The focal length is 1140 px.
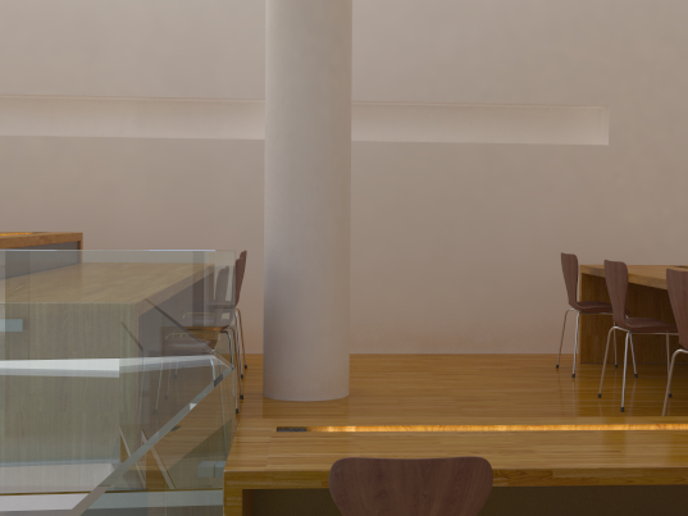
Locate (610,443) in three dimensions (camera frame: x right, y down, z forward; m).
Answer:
(0.78, 0.54, 3.29)

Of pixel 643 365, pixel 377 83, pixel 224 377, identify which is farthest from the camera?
pixel 377 83

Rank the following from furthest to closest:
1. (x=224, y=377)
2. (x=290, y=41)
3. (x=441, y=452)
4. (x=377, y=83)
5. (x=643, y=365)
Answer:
(x=377, y=83) → (x=643, y=365) → (x=290, y=41) → (x=224, y=377) → (x=441, y=452)

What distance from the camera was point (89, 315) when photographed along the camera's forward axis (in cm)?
365

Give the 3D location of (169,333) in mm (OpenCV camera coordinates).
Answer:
(-556, 242, 3677)

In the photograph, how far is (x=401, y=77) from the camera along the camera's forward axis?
24.1 ft

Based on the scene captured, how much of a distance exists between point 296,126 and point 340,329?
1.01m

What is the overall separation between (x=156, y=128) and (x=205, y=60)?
581 millimetres

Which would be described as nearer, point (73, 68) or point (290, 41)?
point (290, 41)

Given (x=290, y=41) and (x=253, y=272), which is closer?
(x=290, y=41)

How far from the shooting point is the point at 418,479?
2.67 meters

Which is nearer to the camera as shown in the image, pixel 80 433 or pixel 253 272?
pixel 80 433

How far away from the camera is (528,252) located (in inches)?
292

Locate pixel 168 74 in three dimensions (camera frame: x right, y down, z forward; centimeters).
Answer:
(-112, -117, 730)

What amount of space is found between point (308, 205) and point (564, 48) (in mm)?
2754

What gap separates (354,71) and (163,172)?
1.39m

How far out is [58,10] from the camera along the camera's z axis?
7.26 m

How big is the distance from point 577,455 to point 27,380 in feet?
5.65

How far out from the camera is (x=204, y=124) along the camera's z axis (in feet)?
24.7

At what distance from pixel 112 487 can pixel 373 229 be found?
17.6 feet

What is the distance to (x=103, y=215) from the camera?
7314mm

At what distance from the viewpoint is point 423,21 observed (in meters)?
7.34

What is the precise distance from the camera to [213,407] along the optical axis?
3.24 metres
